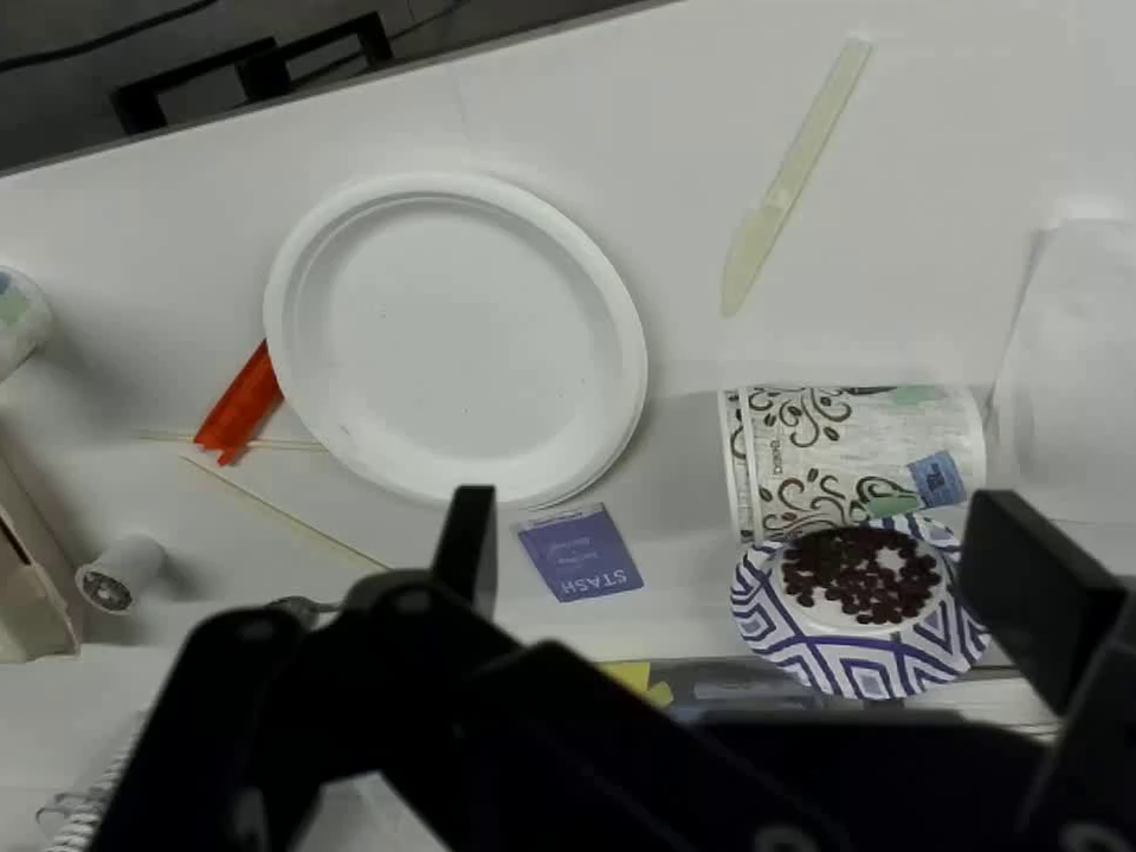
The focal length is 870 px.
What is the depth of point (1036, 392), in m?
0.46
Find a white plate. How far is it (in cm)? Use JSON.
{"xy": [463, 337], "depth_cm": 51.4}
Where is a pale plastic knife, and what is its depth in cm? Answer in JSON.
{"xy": [792, 185], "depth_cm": 42.9}
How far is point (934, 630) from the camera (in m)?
0.54
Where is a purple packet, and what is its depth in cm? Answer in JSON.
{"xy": [580, 554], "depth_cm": 58.0}
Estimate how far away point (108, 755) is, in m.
0.85
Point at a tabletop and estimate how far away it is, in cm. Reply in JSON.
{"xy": [675, 129], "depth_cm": 42.7}
